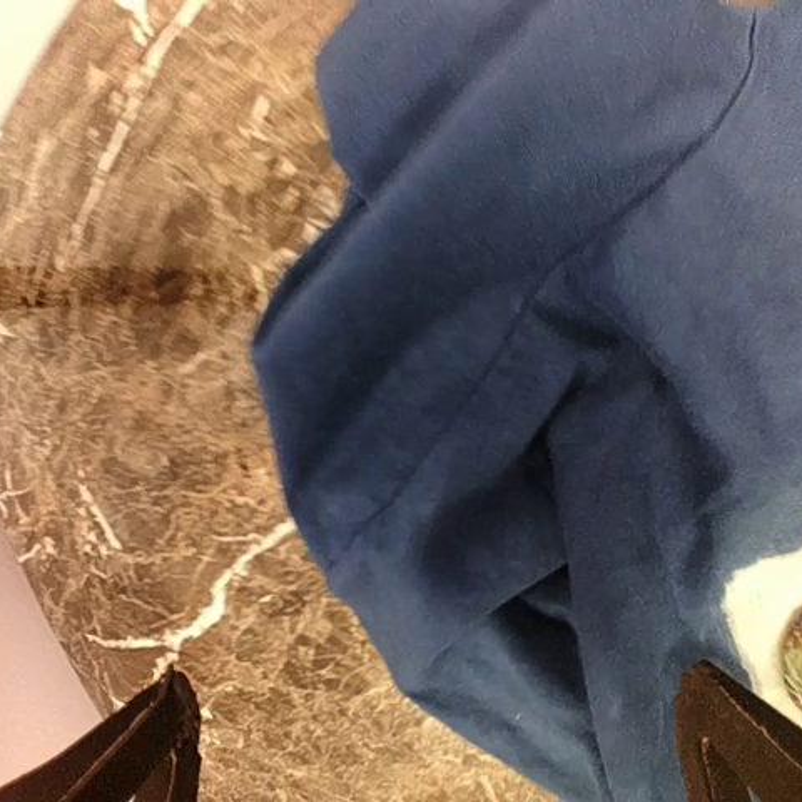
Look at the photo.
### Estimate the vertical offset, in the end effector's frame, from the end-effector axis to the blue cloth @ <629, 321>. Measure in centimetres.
Go 5.5 centimetres up.

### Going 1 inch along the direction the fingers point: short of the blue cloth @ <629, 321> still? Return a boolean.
true

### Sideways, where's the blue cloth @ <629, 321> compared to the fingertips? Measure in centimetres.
4.1 centimetres to the right or so.

